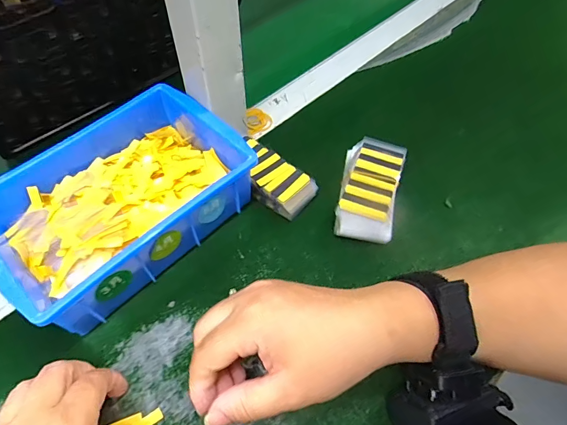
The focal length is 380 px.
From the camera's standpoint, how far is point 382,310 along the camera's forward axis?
0.695 ft

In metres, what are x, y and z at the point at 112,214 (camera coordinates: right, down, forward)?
(-0.137, 0.002, 0.298)

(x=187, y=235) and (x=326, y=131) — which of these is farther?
(x=326, y=131)

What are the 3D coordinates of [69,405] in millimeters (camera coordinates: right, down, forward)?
(-116, 105, 201)

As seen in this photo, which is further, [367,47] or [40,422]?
[367,47]

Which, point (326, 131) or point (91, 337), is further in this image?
point (326, 131)

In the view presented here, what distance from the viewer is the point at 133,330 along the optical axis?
28.8cm

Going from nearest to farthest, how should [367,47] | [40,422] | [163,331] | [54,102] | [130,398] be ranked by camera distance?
[40,422]
[130,398]
[163,331]
[54,102]
[367,47]

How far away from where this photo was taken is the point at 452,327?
8.32 inches

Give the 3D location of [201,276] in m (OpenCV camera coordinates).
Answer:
(-0.069, 0.053, 0.314)

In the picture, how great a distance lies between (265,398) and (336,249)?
157mm

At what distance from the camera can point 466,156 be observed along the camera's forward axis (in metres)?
0.381

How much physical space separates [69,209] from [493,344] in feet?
1.067

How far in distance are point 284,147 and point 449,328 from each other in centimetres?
26.9

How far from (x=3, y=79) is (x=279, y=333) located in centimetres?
29.8

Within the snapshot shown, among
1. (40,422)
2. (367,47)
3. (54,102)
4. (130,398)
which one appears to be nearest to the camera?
(40,422)

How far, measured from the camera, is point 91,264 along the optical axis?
280 mm

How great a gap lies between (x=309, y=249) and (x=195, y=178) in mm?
118

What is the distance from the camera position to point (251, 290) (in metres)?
0.214

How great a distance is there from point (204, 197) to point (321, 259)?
0.368ft

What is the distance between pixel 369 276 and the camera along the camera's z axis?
0.317 metres

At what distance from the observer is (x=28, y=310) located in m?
0.233

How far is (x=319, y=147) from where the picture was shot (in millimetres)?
421
